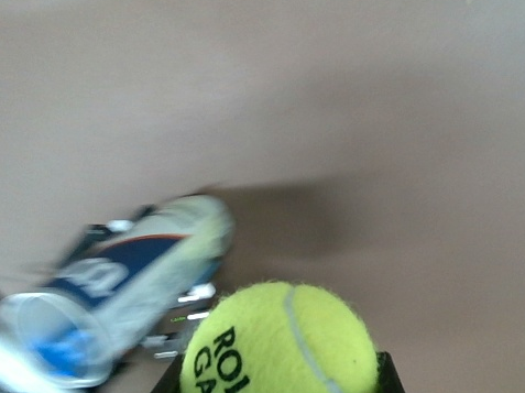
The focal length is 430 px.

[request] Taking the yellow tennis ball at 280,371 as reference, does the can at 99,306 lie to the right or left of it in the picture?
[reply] left
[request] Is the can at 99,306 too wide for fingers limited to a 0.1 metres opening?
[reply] no
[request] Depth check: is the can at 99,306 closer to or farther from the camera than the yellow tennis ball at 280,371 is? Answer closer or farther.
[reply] farther
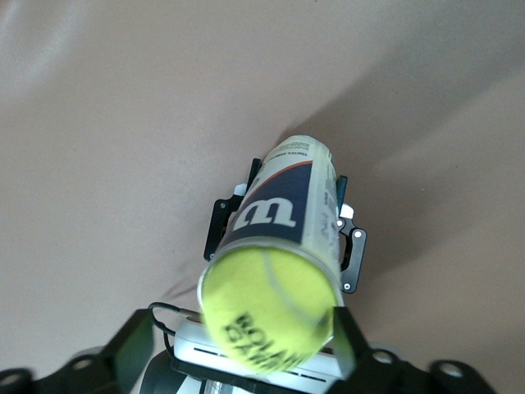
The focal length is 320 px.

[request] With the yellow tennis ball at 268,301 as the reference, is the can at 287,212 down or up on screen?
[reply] up
